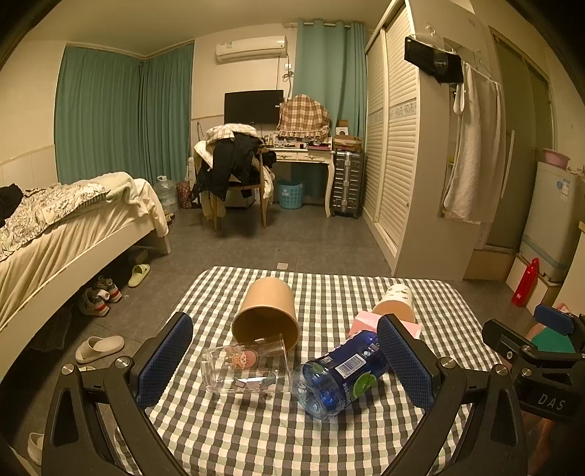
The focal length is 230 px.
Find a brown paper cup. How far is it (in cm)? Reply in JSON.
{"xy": [275, 308], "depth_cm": 25.8}
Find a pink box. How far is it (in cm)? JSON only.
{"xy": [366, 319], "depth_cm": 28.4}
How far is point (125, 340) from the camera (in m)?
0.805
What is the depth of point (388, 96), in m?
1.420
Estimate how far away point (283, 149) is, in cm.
212.9
